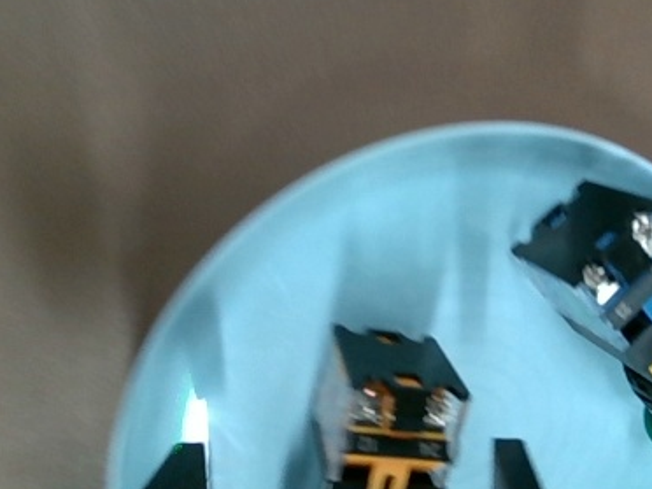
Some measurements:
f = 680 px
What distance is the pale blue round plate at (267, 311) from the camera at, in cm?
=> 17.6 cm
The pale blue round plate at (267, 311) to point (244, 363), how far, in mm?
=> 16 mm
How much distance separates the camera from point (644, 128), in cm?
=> 18.2 cm
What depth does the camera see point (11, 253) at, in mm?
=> 166 mm
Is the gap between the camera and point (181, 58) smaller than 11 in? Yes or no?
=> yes
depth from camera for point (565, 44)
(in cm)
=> 17.2 cm
